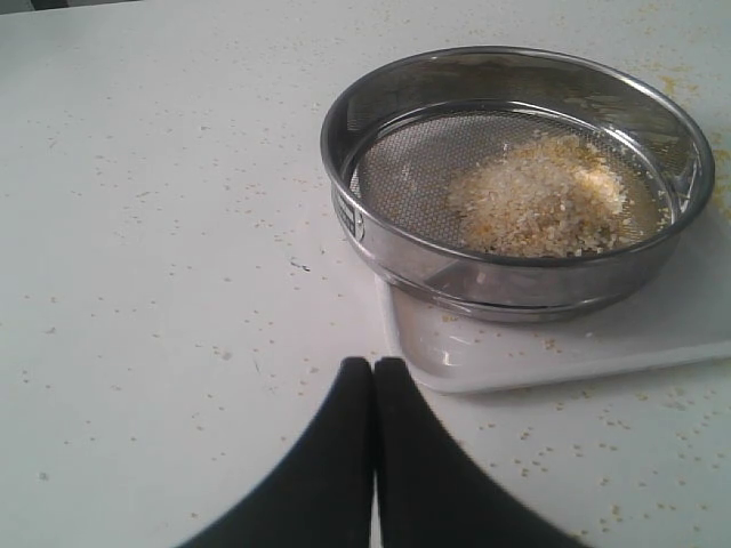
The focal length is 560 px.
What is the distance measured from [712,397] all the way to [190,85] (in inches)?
17.42

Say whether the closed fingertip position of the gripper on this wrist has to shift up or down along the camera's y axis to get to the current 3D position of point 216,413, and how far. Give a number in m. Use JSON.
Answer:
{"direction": "down", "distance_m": 0.045}

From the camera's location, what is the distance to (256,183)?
386 millimetres

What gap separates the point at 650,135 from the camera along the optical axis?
1.122 ft

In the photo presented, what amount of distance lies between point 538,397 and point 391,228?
0.10m

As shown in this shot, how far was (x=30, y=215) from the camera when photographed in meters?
0.38

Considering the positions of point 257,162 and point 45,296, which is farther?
point 257,162

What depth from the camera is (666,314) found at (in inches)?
11.31

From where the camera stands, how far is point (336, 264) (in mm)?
325

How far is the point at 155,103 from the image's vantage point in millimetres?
475

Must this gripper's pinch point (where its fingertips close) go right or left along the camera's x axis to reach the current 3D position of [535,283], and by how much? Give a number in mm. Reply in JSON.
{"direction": "right", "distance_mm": 75}

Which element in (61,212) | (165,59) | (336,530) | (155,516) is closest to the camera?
(336,530)

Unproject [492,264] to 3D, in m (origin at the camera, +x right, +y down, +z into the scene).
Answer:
(0.056, 0.007, 0.245)

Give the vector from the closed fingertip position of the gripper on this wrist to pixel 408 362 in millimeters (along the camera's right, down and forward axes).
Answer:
(20, 24, 154)

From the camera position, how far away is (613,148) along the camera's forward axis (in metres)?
0.36

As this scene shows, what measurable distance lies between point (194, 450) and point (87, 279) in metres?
0.14

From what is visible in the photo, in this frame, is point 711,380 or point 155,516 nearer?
point 155,516

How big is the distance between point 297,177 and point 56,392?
0.633ft

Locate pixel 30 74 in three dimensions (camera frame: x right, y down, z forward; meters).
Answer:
(-0.308, -0.161, 0.524)

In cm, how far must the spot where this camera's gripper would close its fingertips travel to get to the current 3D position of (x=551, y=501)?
14.9

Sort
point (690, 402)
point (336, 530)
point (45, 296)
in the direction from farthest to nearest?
point (45, 296) → point (690, 402) → point (336, 530)

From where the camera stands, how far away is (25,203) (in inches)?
15.22

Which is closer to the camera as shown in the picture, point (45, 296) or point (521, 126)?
point (45, 296)

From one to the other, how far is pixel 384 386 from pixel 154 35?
56.8cm

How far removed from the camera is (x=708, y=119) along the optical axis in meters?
0.40

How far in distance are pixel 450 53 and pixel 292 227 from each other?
0.16 metres

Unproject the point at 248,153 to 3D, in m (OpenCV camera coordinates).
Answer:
(-0.085, -0.070, 0.413)
